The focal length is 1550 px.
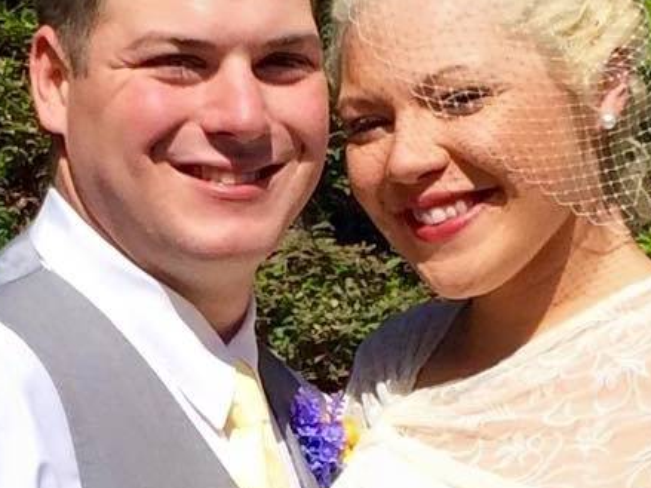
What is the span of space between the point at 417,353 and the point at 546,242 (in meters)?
0.42

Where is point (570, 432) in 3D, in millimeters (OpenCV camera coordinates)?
(400, 308, 2534)

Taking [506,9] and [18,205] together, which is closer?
[506,9]

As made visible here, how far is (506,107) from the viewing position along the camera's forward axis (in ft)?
8.60

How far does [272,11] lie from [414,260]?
0.57 metres

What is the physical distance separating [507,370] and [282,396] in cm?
43

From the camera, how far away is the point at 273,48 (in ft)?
8.01

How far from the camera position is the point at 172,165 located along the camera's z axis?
2389 mm

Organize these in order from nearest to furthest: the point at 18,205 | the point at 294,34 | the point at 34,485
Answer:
the point at 34,485
the point at 294,34
the point at 18,205

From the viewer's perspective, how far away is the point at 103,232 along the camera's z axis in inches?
97.2

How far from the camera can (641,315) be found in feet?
8.53

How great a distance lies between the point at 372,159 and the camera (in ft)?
9.02

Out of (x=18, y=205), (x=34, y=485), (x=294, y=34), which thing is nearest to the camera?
(x=34, y=485)

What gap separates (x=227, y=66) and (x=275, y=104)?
110mm

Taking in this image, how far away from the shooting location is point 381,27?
271 cm

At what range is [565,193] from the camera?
268cm

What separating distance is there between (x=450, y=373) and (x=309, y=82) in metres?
0.69

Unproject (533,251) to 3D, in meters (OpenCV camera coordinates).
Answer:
(0.36, 0.01, 2.71)

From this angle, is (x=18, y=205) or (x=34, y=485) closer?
(x=34, y=485)

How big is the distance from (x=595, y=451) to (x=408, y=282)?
103 inches

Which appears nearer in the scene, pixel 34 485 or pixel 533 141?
pixel 34 485

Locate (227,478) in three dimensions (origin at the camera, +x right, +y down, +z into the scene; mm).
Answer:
(-147, 353, 2335)

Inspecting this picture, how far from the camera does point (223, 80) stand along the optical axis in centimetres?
240
